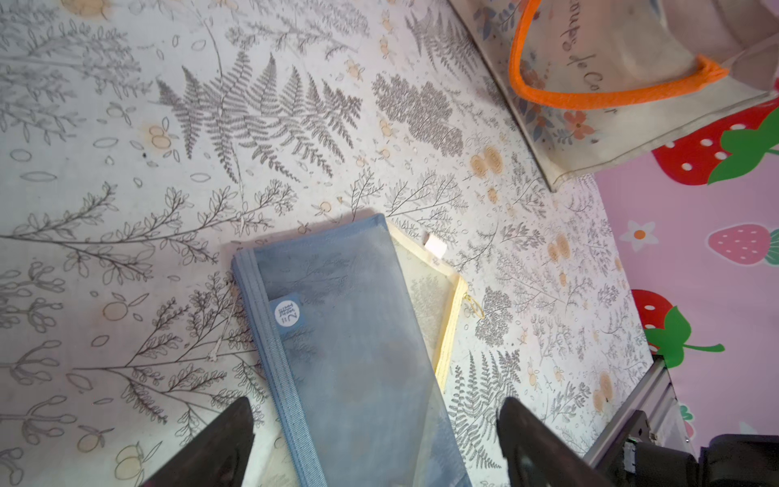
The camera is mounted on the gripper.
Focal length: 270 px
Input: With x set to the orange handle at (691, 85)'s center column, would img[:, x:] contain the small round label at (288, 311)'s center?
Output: no
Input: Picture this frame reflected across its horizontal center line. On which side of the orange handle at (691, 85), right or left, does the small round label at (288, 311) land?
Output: left
